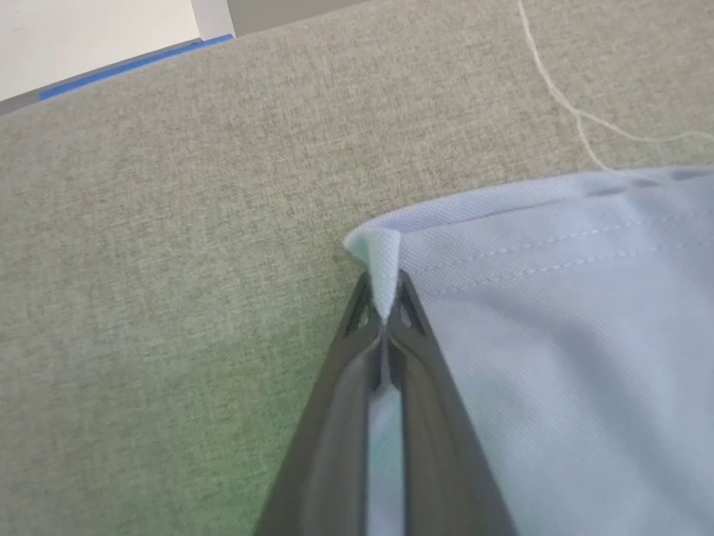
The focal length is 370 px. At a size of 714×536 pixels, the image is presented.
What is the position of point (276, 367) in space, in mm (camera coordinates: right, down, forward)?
(-21, 26, 97)

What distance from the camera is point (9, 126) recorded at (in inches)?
4.22

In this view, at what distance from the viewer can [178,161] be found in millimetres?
105

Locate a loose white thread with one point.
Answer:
[579, 115]

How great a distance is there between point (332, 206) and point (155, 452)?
0.263 feet

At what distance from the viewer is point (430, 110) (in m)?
0.105

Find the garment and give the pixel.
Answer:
(640, 313)

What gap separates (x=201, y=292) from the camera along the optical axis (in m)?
0.100

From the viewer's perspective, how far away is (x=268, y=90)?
106 mm

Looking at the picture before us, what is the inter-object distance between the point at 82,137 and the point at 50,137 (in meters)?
0.010

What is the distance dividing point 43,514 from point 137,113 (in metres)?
0.114

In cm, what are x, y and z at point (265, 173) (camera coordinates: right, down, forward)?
(-2.6, -2.7, 10.4)

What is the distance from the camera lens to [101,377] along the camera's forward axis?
0.097 meters

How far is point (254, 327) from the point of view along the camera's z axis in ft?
0.323

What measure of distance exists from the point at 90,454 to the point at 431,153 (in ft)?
0.406

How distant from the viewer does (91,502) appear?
0.096 m
